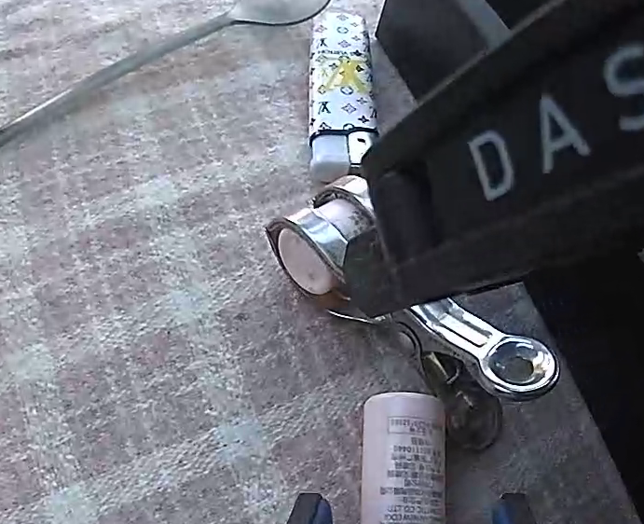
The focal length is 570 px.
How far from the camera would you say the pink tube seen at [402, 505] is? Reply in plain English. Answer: It's about 0.117 m away.
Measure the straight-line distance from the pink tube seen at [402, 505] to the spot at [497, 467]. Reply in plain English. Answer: I get 0.039 m.
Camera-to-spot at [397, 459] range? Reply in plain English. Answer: Roughly 0.122 m from the viewpoint.
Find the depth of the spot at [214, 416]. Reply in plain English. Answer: It's 0.139 m away.
